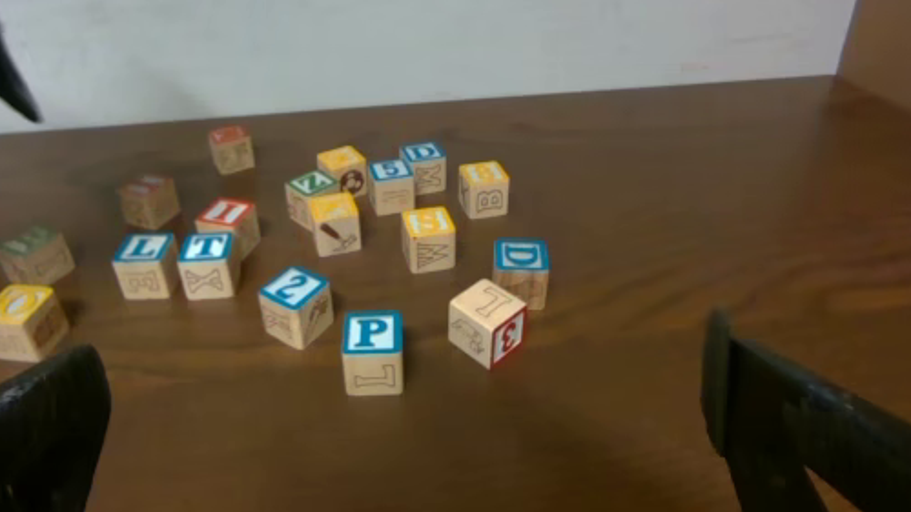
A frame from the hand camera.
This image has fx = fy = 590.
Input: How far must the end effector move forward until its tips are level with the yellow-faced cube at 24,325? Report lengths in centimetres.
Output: 18.0
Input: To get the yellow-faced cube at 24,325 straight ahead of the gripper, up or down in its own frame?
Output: down
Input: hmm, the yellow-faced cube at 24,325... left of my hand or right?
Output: left
